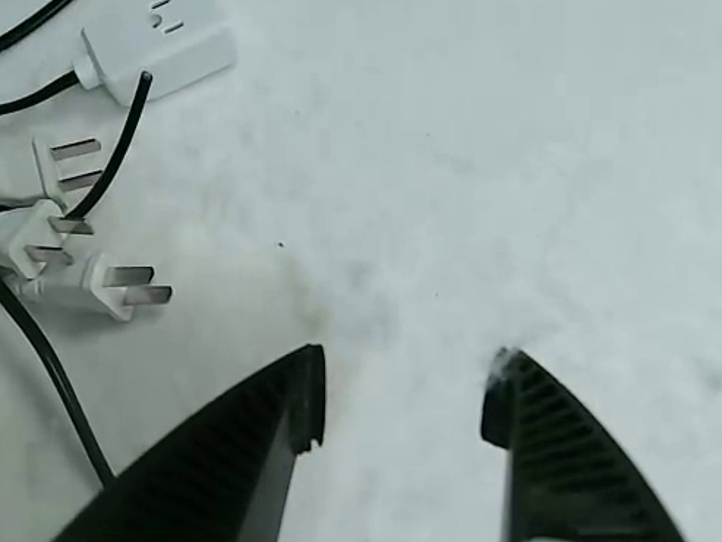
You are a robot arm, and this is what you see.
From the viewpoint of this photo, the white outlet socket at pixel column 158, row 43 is 23.7 cm away.
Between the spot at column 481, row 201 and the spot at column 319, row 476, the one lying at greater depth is the spot at column 481, row 201.
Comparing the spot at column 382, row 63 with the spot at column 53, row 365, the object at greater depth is the spot at column 382, row 63.
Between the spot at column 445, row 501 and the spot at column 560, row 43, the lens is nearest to the spot at column 445, row 501.
